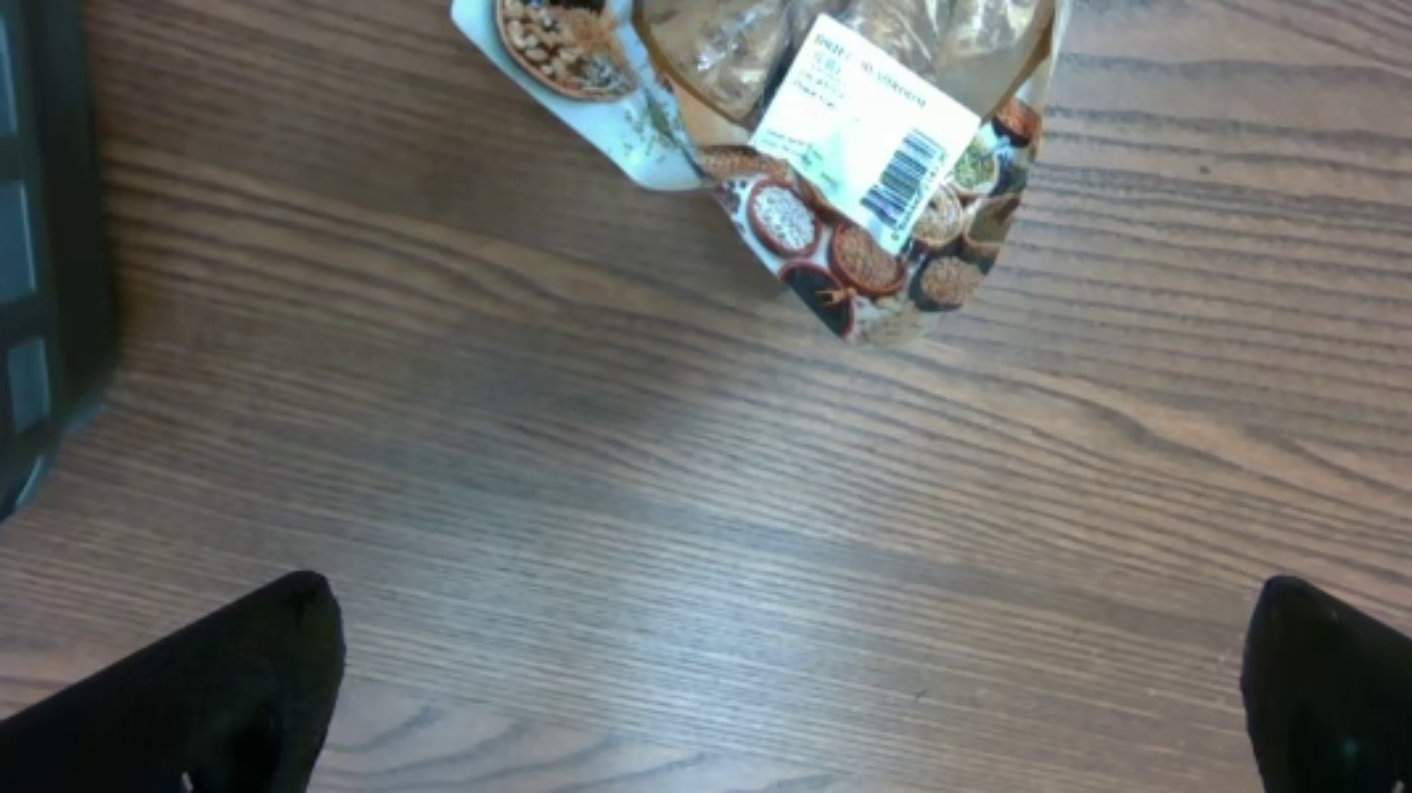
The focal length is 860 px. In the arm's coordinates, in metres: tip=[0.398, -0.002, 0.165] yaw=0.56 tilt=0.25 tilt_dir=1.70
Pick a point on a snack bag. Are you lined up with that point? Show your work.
Snack bag: at (781, 25)
Where the gripper would land: (719, 299)
Gap right in the image ≈ 0.013 m
Gap up in the image ≈ 0.076 m
Image right, in the arm's axes = (cos(yaw), sin(yaw)) = (cos(0.56), sin(0.56)) = (0.847, 0.531)
Image up, in the arm's axes = (-sin(yaw), cos(yaw)) = (-0.531, 0.847)
Move = gap right × image right + gap up × image up = 0.013 × (0.847, 0.531) + 0.076 × (-0.531, 0.847) = (-0.029, 0.071) m
Goal = tip + move = (0.398, -0.002) + (-0.029, 0.071) = (0.369, 0.069) m
Length of the move = √((-0.029)² + 0.071²) = 0.077 m
Lined up (within 0.02 m)? 0.077 ≥ 0.02, so no
